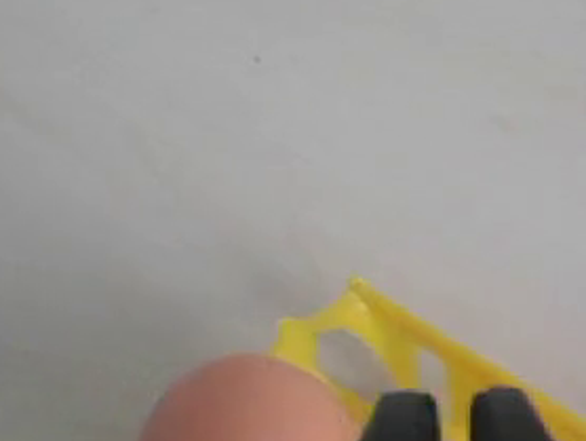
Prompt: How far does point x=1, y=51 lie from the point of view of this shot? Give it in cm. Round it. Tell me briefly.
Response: In camera coordinates, point x=1, y=51 has a depth of 38 cm.

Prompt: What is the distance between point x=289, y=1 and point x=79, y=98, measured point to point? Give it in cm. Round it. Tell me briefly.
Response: A string stretched from point x=289, y=1 to point x=79, y=98 would measure 8 cm.

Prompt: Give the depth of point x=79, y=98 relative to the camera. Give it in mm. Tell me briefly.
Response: In this image, the depth of point x=79, y=98 is roughly 359 mm.

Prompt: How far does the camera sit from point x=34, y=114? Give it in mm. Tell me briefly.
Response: The z-distance from the camera to point x=34, y=114 is 360 mm.

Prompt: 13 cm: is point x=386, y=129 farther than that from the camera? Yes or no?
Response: Yes.

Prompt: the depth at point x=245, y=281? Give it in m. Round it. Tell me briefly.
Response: The estimated depth of point x=245, y=281 from the camera is 0.30 m.

